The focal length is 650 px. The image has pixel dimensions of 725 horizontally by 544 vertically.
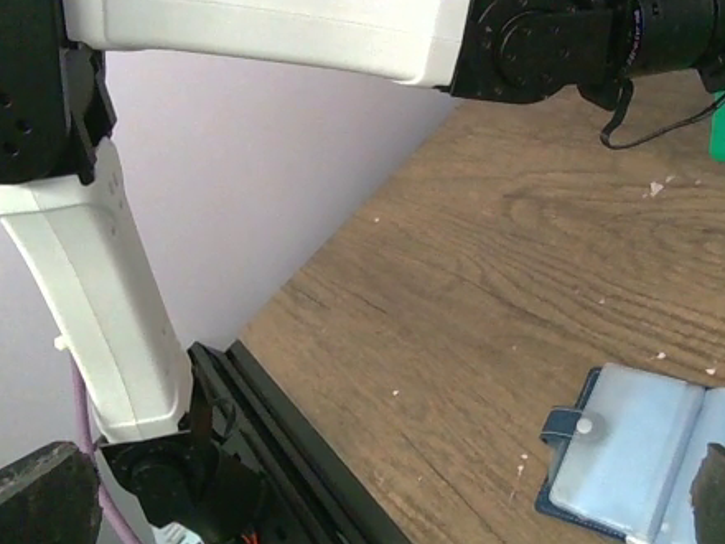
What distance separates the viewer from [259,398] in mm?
645

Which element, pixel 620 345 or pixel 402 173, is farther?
pixel 402 173

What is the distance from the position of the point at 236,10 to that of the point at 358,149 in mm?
559

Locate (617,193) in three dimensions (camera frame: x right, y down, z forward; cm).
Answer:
(21.4, -6.6, 53.1)

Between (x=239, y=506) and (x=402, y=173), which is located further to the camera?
(x=402, y=173)

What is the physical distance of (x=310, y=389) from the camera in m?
0.60

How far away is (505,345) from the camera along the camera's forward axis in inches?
19.54

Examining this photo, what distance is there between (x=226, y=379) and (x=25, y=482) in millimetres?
643

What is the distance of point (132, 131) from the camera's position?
0.71 meters

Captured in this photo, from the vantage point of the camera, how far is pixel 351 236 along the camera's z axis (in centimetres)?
74.8

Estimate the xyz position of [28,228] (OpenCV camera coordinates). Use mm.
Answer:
(-170, -22, 332)

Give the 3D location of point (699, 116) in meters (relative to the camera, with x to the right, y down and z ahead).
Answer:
(0.273, -0.126, 0.505)

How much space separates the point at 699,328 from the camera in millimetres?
405

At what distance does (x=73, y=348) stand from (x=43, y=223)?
8.7 centimetres

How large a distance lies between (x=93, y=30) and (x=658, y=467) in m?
0.36

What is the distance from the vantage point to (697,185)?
1.583 feet

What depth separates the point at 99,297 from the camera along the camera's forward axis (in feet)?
1.20

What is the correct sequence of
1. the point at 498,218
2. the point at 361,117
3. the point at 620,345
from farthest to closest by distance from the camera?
1. the point at 361,117
2. the point at 498,218
3. the point at 620,345

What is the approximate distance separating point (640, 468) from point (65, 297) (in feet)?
1.10

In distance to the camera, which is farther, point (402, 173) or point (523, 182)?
point (402, 173)

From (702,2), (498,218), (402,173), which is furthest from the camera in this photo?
(402,173)

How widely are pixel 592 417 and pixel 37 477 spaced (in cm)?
36.5

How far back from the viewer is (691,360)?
0.39 metres
